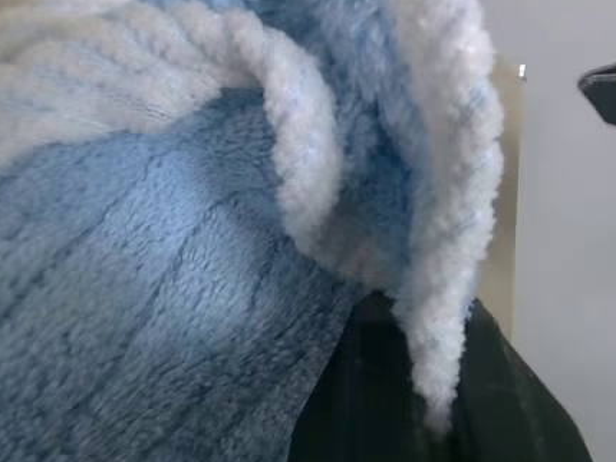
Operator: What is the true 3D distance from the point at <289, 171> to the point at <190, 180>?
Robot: Around 1.9 cm, point to point.
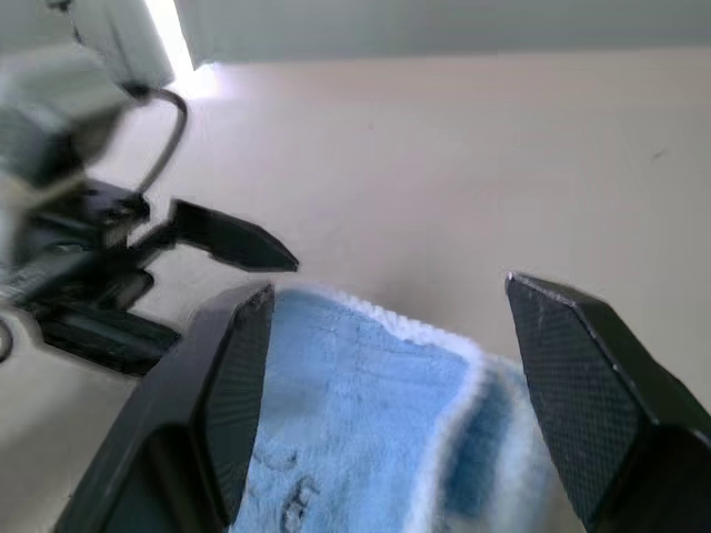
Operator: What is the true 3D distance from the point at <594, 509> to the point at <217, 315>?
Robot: Around 6.8 cm, point to point.
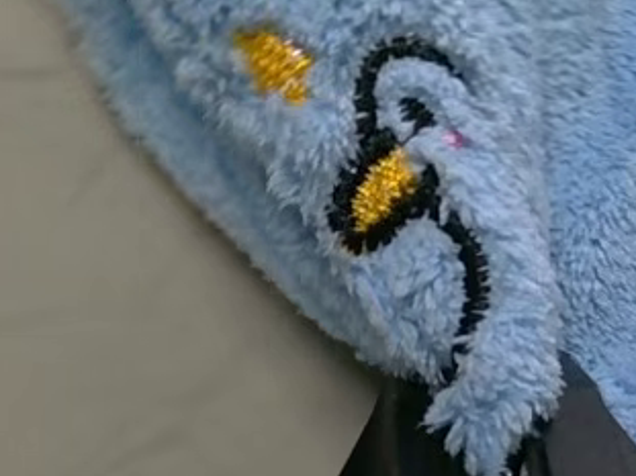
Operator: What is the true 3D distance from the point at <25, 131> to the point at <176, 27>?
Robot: Around 2.7 cm, point to point.
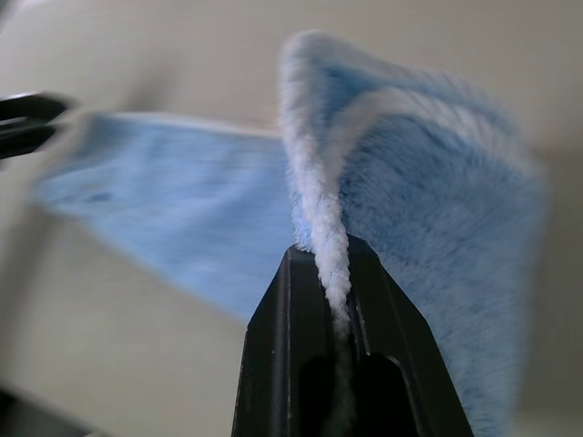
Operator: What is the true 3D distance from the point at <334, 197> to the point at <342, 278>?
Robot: Around 1.8 cm, point to point.
